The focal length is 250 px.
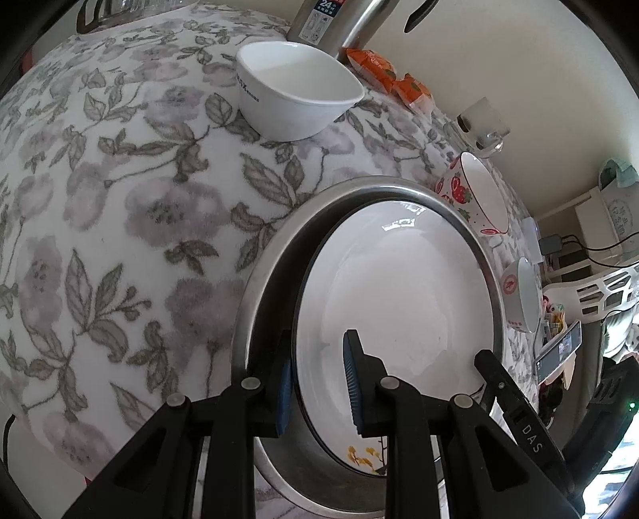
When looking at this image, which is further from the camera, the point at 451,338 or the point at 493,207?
the point at 493,207

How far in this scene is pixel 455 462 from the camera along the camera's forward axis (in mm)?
46

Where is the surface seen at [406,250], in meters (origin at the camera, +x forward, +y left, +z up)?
(0.166, -0.063, 0.017)

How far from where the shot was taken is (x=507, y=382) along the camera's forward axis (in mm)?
130

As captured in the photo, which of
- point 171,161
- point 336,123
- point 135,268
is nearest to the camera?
point 135,268

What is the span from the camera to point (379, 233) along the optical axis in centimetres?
15.3

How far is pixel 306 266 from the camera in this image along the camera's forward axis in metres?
0.120

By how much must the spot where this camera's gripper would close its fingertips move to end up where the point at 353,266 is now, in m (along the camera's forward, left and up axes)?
(0.015, -0.021, 0.040)

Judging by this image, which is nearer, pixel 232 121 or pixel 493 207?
pixel 232 121

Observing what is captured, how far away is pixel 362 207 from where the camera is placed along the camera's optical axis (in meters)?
0.138

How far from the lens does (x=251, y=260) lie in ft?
0.534

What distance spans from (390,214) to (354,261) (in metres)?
0.041

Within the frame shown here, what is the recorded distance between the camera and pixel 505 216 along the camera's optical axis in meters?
0.254

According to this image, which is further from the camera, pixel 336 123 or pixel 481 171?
pixel 481 171

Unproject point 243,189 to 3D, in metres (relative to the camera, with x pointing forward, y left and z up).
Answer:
(0.172, 0.057, 0.065)

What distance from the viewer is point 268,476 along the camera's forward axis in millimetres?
77

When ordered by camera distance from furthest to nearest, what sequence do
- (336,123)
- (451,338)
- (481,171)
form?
1. (481,171)
2. (336,123)
3. (451,338)

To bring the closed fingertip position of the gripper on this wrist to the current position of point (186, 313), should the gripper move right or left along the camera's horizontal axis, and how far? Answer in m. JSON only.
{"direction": "left", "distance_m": 0.083}

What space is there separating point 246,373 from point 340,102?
7.45 inches

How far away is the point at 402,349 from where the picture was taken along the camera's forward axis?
0.158 meters

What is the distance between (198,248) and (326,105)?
138 millimetres

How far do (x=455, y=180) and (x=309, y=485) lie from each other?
300 millimetres

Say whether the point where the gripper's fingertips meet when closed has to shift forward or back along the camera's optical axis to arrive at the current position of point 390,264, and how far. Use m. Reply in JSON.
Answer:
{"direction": "forward", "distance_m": 0.030}

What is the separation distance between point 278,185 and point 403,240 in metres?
0.105

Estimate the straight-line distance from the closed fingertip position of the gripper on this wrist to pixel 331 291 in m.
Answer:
0.027

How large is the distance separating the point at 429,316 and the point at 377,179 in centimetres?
10.6

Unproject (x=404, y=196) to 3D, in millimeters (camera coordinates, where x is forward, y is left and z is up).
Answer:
(156, -59, 54)
